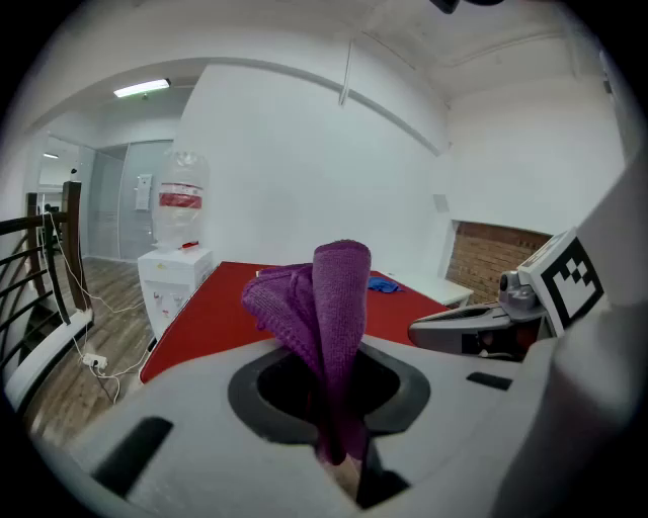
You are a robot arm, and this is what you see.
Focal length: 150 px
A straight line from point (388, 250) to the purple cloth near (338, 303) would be 137 cm long.
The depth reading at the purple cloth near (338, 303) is 8 cm.
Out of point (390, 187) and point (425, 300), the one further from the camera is point (390, 187).
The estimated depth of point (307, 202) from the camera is 96 cm.
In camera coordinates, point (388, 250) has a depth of 133 cm.
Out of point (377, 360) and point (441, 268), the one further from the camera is point (441, 268).
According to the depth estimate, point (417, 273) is 149 cm from the camera.
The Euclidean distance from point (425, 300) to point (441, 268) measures 108 cm.
